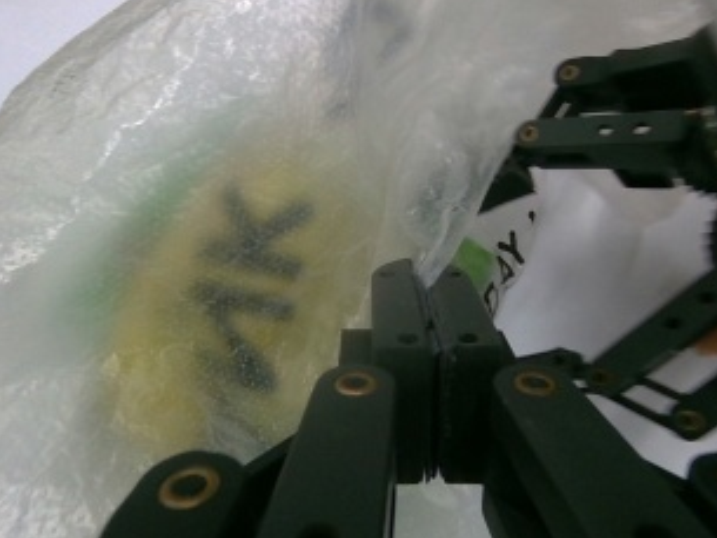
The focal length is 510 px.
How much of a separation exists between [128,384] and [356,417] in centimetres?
16.0

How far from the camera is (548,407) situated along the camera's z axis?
0.067 metres

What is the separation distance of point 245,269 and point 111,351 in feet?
0.201

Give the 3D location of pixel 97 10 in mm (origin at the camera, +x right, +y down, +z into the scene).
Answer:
(-132, -131, 259)

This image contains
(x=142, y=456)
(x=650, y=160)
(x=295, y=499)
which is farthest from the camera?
(x=142, y=456)

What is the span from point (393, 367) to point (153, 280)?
157 millimetres

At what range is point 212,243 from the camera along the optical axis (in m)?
0.215

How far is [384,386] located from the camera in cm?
7.3

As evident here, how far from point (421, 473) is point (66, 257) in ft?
0.619

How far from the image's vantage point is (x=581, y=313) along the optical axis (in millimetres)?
229

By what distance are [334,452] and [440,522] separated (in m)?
0.152

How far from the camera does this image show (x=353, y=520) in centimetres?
5.1

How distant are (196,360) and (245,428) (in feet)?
0.111

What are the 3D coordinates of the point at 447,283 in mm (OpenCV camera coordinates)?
(20, 3, 112)

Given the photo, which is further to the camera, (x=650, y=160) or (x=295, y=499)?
(x=650, y=160)

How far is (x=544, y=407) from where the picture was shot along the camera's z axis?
0.067 metres

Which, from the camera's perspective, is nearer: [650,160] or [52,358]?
[650,160]

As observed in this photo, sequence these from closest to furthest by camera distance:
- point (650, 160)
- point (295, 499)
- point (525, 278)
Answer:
point (295, 499) → point (650, 160) → point (525, 278)

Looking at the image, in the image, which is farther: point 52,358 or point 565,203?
point 565,203

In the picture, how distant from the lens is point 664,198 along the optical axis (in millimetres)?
257

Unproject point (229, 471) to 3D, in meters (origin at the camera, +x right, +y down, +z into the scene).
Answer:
(-0.015, 0.024, 0.061)

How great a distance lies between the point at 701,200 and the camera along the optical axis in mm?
260

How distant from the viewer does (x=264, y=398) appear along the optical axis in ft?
0.642
